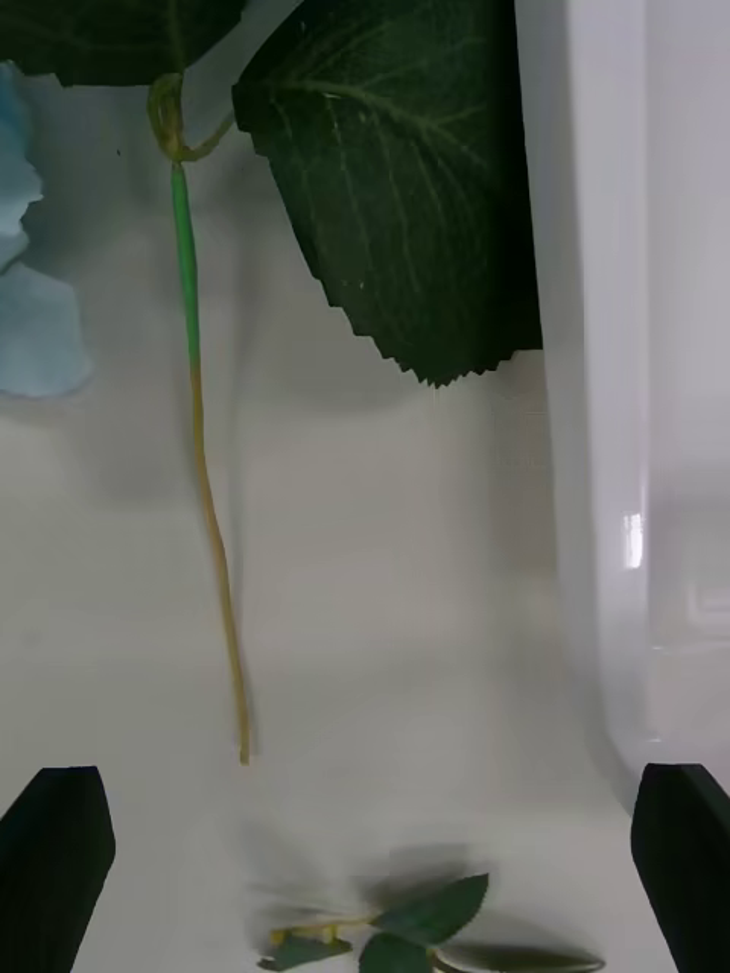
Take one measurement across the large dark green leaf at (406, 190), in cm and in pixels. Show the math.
Actual span ≈ 4.7 cm
Opposite edges: (283, 201), (527, 180)
Span in pixels = √((527 − 283)² + (201 − 180)²) = 245 px
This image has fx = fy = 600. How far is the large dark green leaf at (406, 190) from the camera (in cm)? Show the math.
Depth = focal length × actual span / span in pixels = 600 × 4.7 / 245 = 11.5 cm
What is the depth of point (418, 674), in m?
0.20
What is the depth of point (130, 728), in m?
0.23
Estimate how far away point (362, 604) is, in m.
0.19
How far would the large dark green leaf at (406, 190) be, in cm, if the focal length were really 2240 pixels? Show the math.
Depth = focal length × actual span / span in pixels = 2240 × 4.7 / 245 = 43.0 cm
